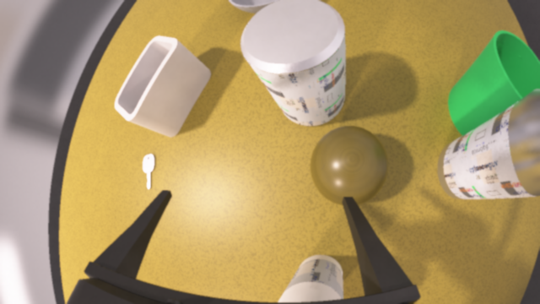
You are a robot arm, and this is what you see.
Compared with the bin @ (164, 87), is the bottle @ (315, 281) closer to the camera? Yes.
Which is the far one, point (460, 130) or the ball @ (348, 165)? Point (460, 130).
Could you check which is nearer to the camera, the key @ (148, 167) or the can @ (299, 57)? The can.
